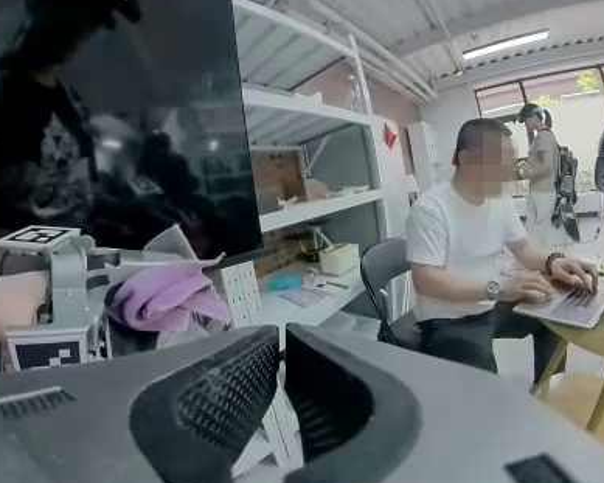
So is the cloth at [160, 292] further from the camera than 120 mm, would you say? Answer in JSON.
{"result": true}
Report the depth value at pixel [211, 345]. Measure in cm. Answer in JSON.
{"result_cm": 8.4}
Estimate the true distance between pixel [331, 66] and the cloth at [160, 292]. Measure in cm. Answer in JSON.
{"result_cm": 156.2}
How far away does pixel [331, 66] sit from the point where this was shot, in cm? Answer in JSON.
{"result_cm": 121.9}
